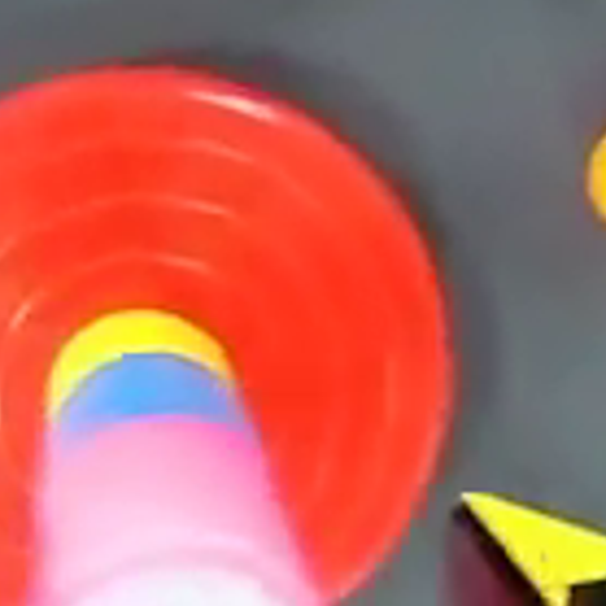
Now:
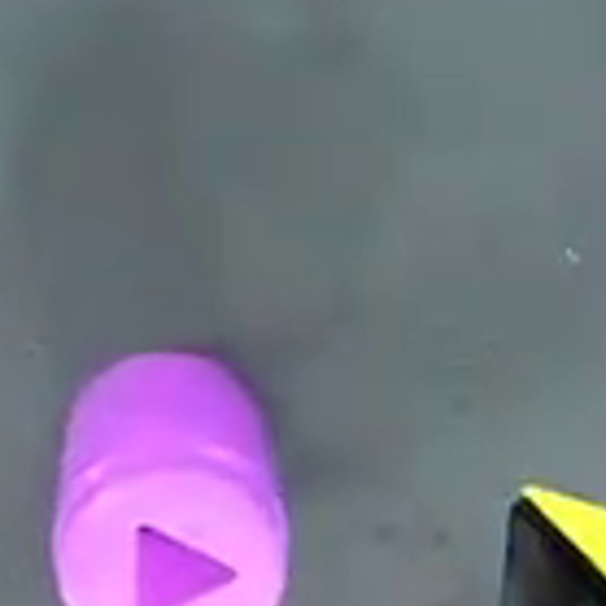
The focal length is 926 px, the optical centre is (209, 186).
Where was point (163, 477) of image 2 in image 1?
out of view
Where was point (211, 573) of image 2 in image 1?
out of view
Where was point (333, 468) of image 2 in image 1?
out of view
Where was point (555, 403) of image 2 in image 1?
out of view
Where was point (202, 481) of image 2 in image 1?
out of view
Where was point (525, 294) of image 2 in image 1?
out of view
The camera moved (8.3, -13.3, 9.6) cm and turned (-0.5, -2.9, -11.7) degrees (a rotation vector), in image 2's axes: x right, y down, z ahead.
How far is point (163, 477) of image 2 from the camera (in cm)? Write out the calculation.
Same point in image 1: out of view, so can't triangulate
Depth by eye ~ 11.3 cm
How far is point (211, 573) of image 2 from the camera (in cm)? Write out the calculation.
Same point in image 1: out of view, so can't triangulate
Depth by eye ~ 11.2 cm
